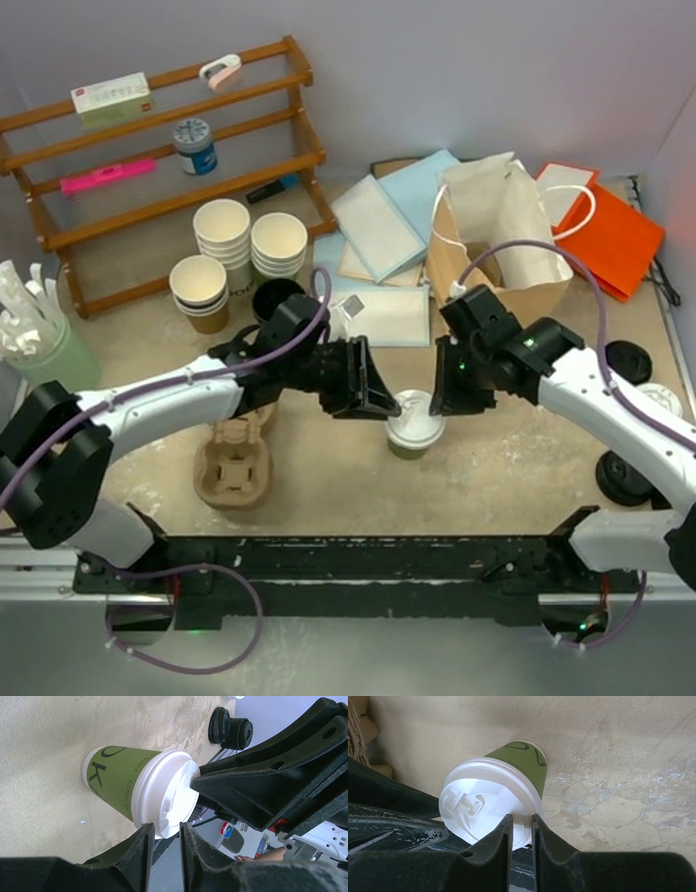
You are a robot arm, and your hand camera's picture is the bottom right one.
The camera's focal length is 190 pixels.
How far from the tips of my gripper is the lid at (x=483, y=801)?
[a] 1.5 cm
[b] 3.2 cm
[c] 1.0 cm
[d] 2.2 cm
b
